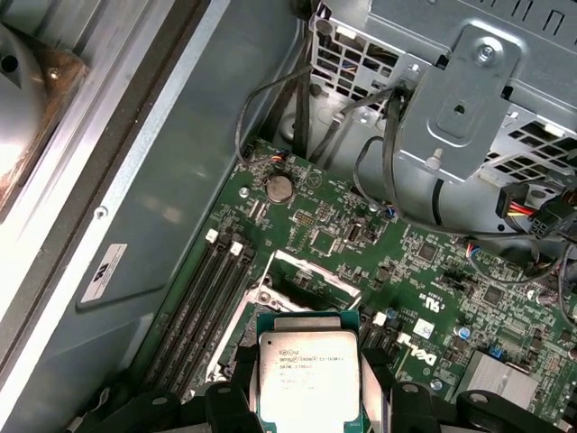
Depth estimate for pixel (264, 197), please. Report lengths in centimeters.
I'd say 27.9 centimeters.
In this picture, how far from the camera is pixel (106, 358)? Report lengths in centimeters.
Looks like 23.7 centimeters.
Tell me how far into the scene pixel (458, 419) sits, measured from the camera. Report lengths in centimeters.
It's about 10.7 centimeters away.
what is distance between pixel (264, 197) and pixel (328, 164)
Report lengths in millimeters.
Looks like 61 millimeters.
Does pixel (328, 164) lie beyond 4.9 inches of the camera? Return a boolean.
True
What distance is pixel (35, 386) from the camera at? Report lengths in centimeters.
Approximately 16.5 centimeters.
